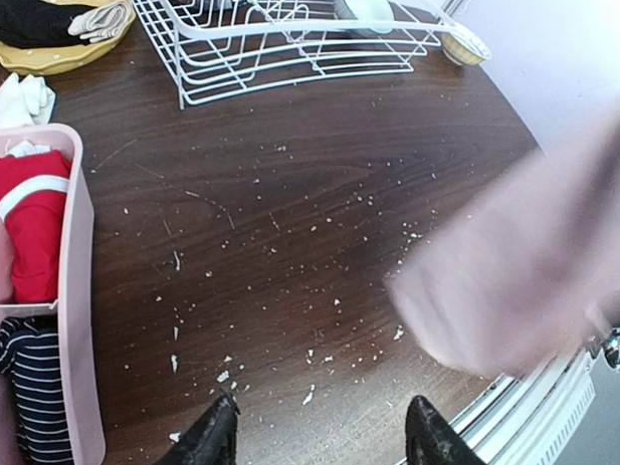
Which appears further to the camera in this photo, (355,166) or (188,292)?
(355,166)

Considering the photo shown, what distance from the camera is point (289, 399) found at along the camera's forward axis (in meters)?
0.237

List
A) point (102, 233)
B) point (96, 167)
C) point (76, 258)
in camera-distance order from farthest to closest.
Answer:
1. point (96, 167)
2. point (102, 233)
3. point (76, 258)

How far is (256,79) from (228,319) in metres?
0.276

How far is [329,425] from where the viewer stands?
0.236 metres

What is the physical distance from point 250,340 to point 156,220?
0.125 meters

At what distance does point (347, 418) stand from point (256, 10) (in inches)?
20.67

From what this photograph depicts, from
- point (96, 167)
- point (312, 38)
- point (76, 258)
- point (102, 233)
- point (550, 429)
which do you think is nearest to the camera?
point (76, 258)

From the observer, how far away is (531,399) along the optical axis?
30.8cm

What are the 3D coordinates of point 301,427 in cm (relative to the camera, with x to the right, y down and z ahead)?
(-0.7, 14.9, 22.9)

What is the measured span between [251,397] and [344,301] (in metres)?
0.113

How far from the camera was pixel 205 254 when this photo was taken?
26.5cm

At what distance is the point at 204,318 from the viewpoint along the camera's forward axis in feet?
0.797

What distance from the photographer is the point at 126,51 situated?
0.329m

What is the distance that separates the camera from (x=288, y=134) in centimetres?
35.0

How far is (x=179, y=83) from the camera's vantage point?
301 mm

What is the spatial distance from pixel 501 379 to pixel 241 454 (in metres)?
0.280

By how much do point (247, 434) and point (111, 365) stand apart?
11.2 centimetres

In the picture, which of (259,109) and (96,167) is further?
(259,109)

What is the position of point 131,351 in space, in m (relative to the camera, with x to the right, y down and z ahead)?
(-0.131, 0.086, 0.213)

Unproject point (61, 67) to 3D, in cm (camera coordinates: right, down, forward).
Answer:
(-27.8, -18.5, 27.8)

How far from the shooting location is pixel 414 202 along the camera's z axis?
1.208 feet
